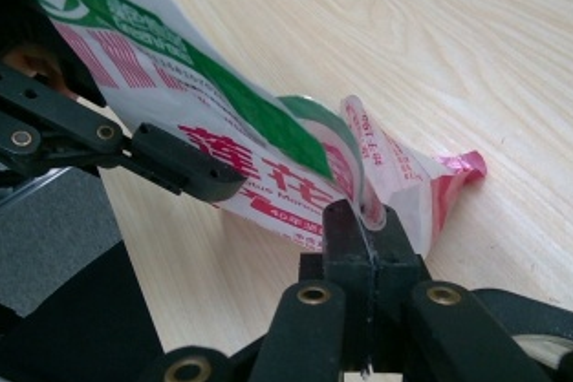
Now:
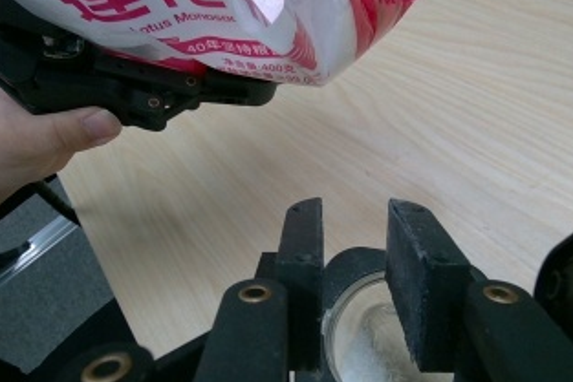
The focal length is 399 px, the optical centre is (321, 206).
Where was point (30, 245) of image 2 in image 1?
hidden
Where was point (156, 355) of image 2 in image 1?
[173, 346]
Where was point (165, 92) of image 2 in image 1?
moved
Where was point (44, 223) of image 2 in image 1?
hidden
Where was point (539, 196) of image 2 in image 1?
out of view
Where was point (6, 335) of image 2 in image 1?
[19, 252]
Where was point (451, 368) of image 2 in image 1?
on the gripper
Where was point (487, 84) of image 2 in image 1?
out of view
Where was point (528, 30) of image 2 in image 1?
out of view
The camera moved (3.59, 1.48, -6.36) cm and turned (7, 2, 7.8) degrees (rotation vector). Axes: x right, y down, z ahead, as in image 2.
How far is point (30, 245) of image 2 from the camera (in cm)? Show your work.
Match in image 1: hidden, so can't triangulate
Depth ≈ 126.0 cm
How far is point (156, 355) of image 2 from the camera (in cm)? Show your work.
Match in image 1: (173, 346)
Lens distortion: small
Corrected for the turn = (173, 346) rotated by (-7, -2, -7.8) degrees = (173, 427)
Disparity in y = 427 - 355 = 72 px
Pixels from centre = 427 - 206 = 221 px
Depth = (focal length * move down - pixels from centre * move ahead) / disparity = (399 * 1.48 - 221 * (-6.36)) / 72 = (590.52 - (-1405.56)) / 72 = 1996.08 / 72 = 27.7 cm
